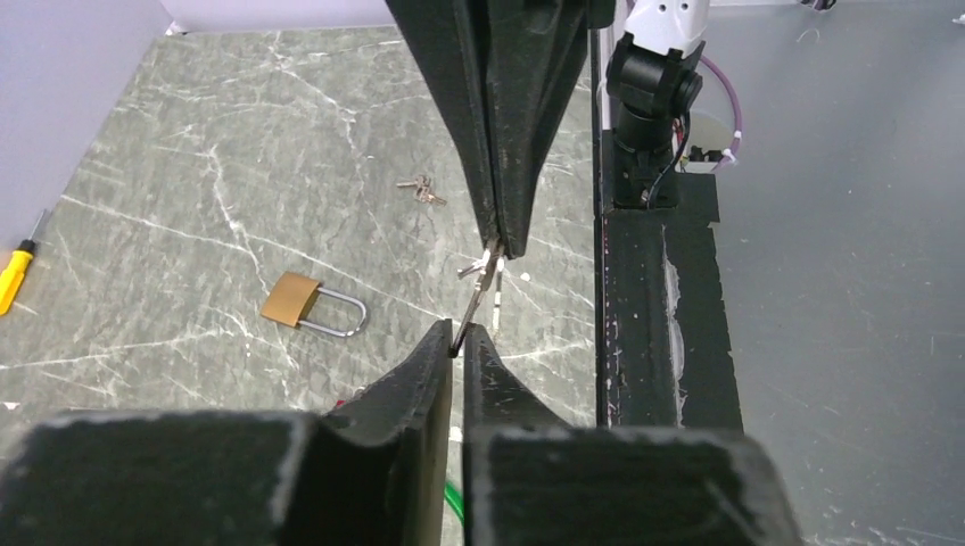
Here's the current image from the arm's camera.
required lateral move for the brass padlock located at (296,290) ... left
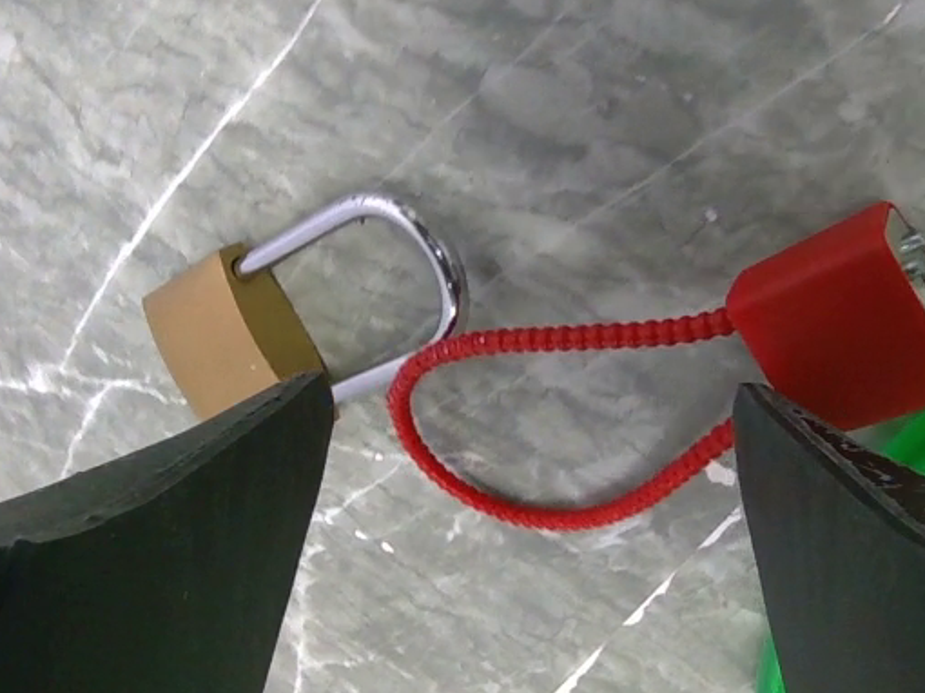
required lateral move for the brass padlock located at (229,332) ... left
